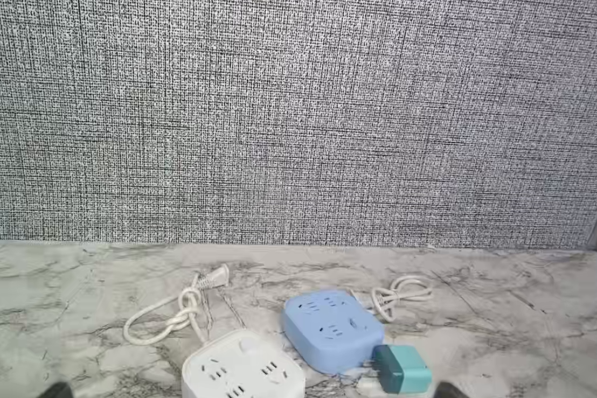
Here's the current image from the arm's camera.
Q: gripper aperture needed for the dark teal plug seen at (404, 375), in millimeters?
A: approximately 50 millimeters
Q: How far do you reckon the dark teal plug seen at (404, 375) is from the white power strip seen at (242, 382), in millimeters?
A: approximately 162 millimeters
